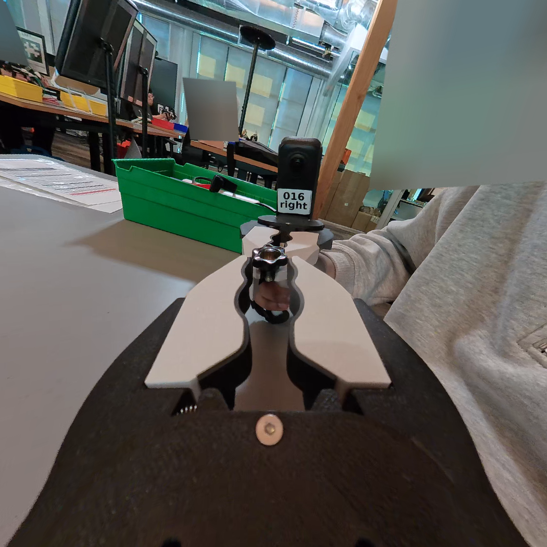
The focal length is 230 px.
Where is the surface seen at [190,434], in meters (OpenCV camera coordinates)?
(-0.018, 0.035, 0.049)

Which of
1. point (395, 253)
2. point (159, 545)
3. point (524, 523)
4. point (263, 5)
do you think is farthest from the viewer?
point (263, 5)

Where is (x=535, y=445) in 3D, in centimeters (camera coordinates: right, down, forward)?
(16.4, 10.8, 14.4)

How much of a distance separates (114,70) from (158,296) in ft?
3.980

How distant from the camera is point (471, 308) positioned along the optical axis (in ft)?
0.698

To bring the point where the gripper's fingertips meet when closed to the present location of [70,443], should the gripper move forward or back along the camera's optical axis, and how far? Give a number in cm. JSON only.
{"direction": "back", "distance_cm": 9.3}

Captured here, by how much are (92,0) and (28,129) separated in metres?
2.523

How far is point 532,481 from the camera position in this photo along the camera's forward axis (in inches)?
5.60

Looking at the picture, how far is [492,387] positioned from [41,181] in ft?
2.521

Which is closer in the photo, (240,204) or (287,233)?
(287,233)

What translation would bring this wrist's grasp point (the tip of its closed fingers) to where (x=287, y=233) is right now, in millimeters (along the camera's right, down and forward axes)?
(15, -32, 92)

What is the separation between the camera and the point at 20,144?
1.992 metres

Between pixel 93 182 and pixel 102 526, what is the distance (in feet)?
2.326

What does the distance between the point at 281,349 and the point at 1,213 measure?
45.1 cm

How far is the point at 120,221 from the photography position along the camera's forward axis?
42.4 cm

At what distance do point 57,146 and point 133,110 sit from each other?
1546mm

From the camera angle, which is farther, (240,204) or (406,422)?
(240,204)

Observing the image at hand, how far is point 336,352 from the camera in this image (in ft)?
0.234

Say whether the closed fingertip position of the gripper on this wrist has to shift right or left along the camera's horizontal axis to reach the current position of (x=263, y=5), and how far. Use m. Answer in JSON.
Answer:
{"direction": "left", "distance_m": 0.164}

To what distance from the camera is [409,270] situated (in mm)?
384

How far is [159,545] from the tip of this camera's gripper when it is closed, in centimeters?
12.1

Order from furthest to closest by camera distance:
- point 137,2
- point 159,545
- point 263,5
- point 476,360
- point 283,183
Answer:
point 137,2, point 263,5, point 283,183, point 476,360, point 159,545

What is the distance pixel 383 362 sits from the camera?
0.224 feet

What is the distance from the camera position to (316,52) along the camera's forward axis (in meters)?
4.986

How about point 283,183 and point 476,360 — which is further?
point 283,183

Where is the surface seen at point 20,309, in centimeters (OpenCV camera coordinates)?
(-23.4, 3.3, 21.2)

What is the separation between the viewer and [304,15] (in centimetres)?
380.4
